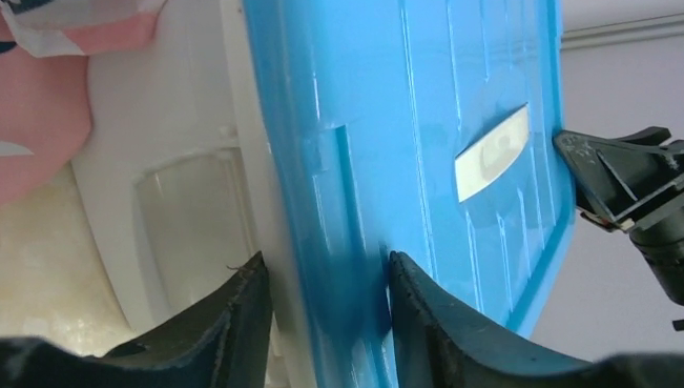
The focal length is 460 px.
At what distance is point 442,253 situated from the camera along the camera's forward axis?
0.19 meters

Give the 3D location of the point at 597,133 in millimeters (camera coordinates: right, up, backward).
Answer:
(476, 114, -857)

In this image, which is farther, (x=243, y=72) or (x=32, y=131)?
(x=32, y=131)

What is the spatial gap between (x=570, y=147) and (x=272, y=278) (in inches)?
12.15

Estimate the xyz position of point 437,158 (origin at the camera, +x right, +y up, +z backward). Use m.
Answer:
(0.038, 0.014, -0.183)

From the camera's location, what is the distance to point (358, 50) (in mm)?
136

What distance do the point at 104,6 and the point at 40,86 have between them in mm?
56

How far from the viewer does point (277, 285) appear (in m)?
0.12

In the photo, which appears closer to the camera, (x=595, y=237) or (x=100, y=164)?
(x=100, y=164)

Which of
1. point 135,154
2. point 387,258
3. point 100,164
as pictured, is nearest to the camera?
point 387,258

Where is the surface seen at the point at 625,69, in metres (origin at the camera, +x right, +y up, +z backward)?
(0.513, 0.224, -0.832)

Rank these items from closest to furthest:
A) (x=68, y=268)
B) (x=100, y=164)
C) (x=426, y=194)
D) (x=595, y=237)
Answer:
1. (x=426, y=194)
2. (x=100, y=164)
3. (x=68, y=268)
4. (x=595, y=237)

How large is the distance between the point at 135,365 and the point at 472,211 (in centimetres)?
19.3

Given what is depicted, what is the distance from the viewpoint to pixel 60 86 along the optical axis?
20.2 cm

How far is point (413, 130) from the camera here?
16.5 cm

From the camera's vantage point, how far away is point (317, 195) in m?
0.12

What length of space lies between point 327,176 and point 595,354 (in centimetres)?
91.6

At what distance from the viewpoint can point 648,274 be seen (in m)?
0.80

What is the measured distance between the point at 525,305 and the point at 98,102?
261 mm

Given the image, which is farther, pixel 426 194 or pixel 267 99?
pixel 426 194

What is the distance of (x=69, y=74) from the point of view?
0.20m

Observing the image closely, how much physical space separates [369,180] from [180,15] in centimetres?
9.8

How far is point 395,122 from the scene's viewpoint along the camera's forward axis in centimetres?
15.4
